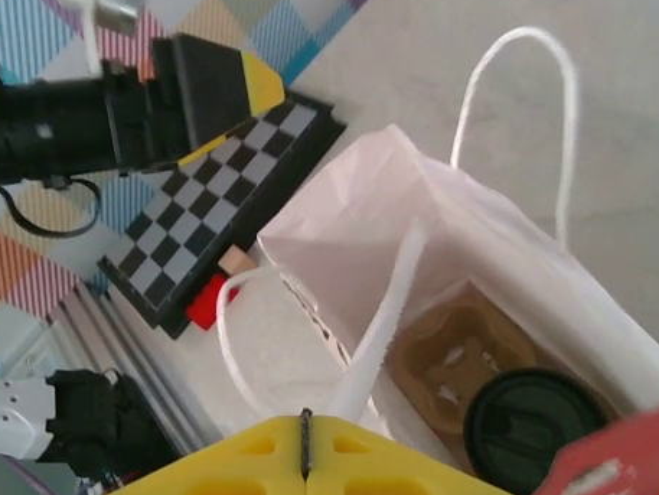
[request] Figure out whether point (90, 84) or the takeout coffee at (534, 427) is nearer the camera.
[reply] point (90, 84)
[request] I need the depth offset of point (431, 173) relative to the paper bag at (591, 494), please. (Unit: cm) No need to be exact.
[reply] 7 cm
[request] Ranking point (140, 98) and point (240, 256) by distance from the camera, which comes out farther?
[reply] point (240, 256)
[request] Figure out whether point (596, 150) or point (105, 84) is nearer the camera.
[reply] point (105, 84)
[request] Depth to point (263, 159), please. (Unit: cm) No need to be exact.
[reply] 73 cm
[request] Could you work out the distance between the paper bag at (591, 494) and point (240, 256), in cm? No need to be exact.
[reply] 47 cm
